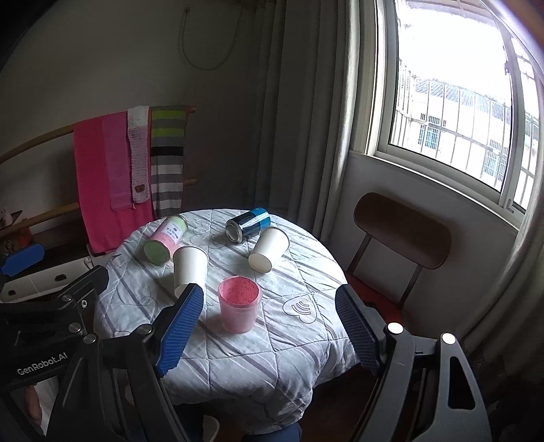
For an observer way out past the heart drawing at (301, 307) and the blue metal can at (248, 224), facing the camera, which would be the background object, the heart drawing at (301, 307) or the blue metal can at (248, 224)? the heart drawing
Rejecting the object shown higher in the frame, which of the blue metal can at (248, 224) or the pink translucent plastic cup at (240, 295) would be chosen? the pink translucent plastic cup
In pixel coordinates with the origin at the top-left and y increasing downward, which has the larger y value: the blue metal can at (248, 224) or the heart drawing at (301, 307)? the heart drawing
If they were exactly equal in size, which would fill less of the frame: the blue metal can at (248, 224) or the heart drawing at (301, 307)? the blue metal can
